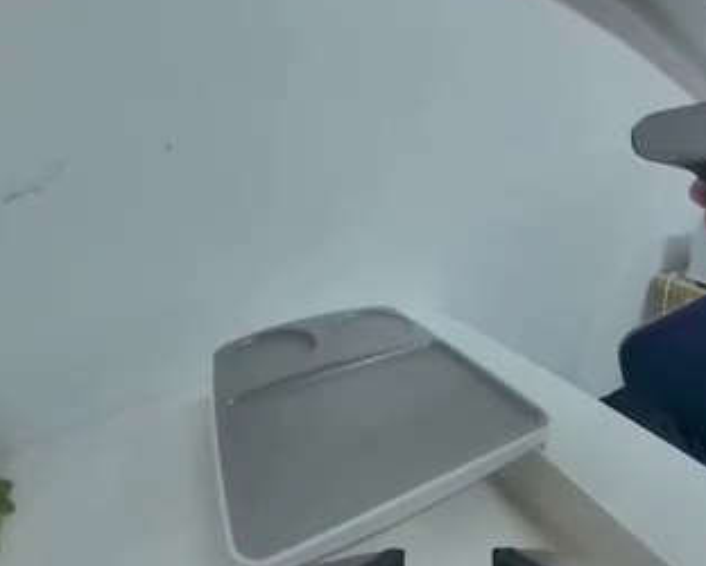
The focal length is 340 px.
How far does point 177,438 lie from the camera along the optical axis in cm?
33.8

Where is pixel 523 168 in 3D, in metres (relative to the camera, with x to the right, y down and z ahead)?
(0.289, -0.218, 0.573)

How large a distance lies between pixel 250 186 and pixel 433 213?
0.26m

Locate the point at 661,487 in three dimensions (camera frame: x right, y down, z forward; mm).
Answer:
(257, 158, 175)

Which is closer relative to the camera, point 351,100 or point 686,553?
point 686,553

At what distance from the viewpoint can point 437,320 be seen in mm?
538

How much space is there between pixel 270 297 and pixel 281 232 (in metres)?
0.09

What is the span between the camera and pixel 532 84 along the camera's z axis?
0.54 m

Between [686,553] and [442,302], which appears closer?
[686,553]

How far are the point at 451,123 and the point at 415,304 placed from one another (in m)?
0.28

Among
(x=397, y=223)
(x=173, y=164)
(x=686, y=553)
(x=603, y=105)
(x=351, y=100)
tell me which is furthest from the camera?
(x=603, y=105)

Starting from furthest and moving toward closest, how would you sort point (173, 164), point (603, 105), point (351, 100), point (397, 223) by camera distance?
1. point (603, 105)
2. point (397, 223)
3. point (351, 100)
4. point (173, 164)

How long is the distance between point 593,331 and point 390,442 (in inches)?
35.04

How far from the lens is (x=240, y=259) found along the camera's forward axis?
439mm

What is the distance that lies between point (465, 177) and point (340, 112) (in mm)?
214

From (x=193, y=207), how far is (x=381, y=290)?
274mm

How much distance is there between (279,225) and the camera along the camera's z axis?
0.45 metres

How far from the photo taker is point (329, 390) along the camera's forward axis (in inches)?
9.49

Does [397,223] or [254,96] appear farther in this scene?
[397,223]

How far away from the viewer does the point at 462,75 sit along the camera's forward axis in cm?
48.8

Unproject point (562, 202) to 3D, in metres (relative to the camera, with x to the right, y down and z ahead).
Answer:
(0.408, -0.186, 0.628)

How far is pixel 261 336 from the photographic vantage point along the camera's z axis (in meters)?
0.34

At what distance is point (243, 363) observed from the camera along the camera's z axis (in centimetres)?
29.7
